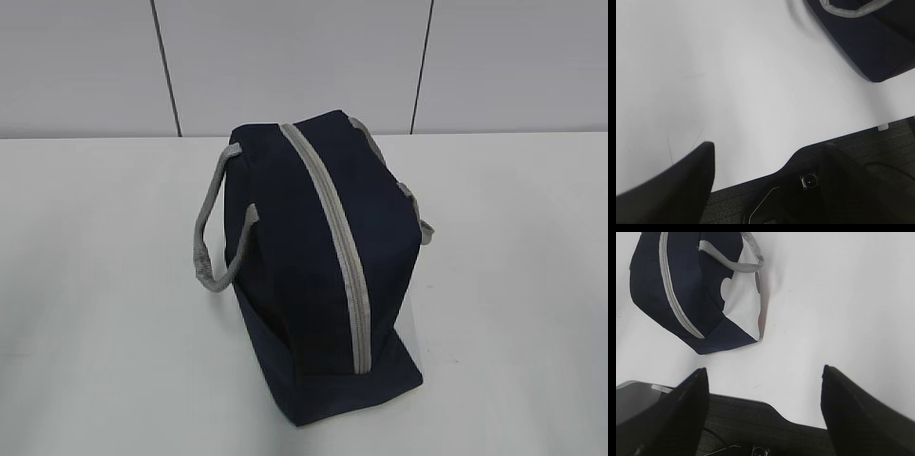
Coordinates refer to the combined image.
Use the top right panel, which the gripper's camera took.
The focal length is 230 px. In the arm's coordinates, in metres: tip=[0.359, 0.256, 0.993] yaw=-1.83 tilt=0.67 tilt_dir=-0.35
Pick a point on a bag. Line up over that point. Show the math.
Bag: at (868, 42)
Going straight down, the gripper lands at: (755, 173)
Error right in the image ≈ 0.172 m
Error up in the image ≈ 0.202 m
Image right, in the arm's axes = (cos(yaw), sin(yaw)) = (cos(-1.83), sin(-1.83)) = (-0.256, -0.967)
Image up, in the arm's axes = (-sin(yaw), cos(yaw)) = (0.967, -0.256)
Move = error right × image right + error up × image up = 0.172 × (-0.256, -0.967) + 0.202 × (0.967, -0.256) = (0.151, -0.218) m
New position = tip + move = (0.359, 0.256) + (0.151, -0.218) = (0.510, 0.038) m
Distance to move = √(0.151² + (-0.218)²) = 0.265 m
Lined up before the move (within 0.02 m)? 0.265 ≥ 0.02, so no
